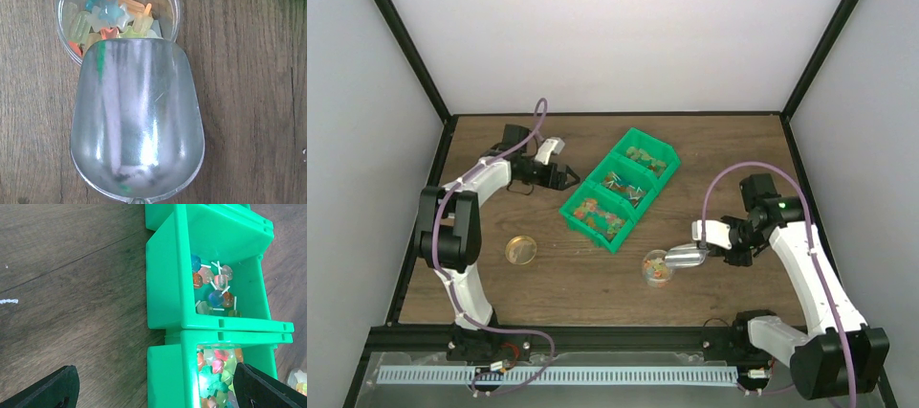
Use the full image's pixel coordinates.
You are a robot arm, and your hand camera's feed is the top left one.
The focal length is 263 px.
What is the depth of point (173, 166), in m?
0.106
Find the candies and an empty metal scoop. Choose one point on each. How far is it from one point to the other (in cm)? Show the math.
Candies: pixel (114, 14), depth ≈ 21.5 cm
Empty metal scoop: pixel (138, 121), depth ≈ 11.0 cm
Offset across the image ≈ 9.7 cm
Depth offset = 21.5 − 11.0 = 10.5 cm
Total distance = √(offset across the image² + depth offset²) = √(9.7² + 10.5²) = 14.3 cm
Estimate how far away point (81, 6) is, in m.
0.195
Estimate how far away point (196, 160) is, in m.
0.108
